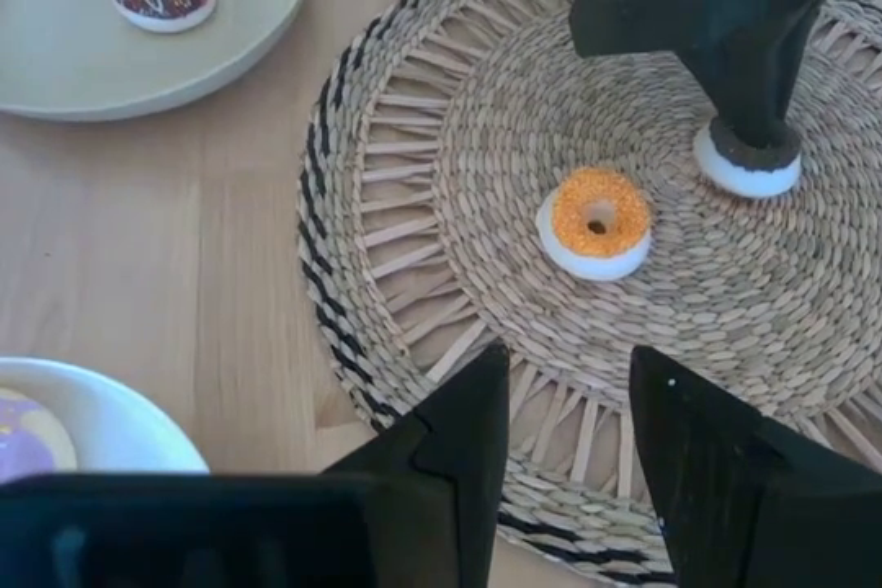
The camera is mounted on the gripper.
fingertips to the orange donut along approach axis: 129 millimeters
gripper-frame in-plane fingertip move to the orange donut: right: 25 millimeters, then up: 9 millimeters
